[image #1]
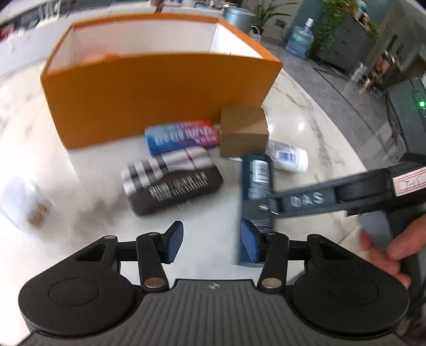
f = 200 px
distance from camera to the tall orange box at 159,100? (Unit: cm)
Approx. 19.6 centimeters.
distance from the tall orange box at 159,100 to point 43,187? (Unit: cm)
Approx. 17.3 centimeters.
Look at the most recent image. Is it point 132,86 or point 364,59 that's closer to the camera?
Point 132,86.
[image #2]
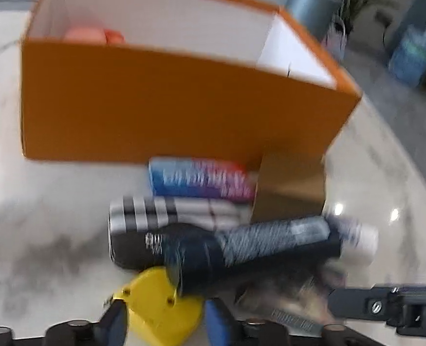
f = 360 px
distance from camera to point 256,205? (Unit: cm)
Approx. 30.0 centimeters.
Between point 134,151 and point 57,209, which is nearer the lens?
Point 57,209.
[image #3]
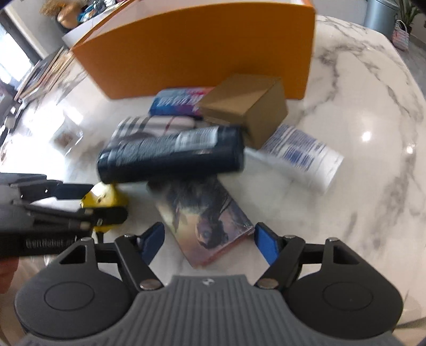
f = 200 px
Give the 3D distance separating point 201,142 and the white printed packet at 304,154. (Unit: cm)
Approx. 8.4 centimeters.
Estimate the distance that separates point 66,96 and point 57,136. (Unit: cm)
Approx. 20.5 centimeters.
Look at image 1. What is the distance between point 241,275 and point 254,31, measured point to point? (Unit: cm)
Approx. 199.9 centimeters.
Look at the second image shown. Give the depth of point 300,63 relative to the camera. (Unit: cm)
Approx. 41.2 centimeters.
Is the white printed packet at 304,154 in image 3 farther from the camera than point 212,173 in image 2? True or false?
False.
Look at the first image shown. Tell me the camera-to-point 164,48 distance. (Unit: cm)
Approx. 32.1 centimeters.
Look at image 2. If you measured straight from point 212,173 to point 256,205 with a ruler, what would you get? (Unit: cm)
Approx. 5.1 centimeters.
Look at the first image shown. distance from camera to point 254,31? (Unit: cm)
Approx. 148.4 centimeters.
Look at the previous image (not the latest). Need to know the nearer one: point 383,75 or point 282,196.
Point 282,196.
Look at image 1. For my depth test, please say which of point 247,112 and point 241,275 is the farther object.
Point 247,112.
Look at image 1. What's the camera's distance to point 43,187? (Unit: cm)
Approx. 17.2 centimeters.
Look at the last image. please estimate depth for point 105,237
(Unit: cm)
Approx. 18.7 centimeters.
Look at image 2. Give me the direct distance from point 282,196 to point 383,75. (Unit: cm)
Approx. 230.3 centimeters.
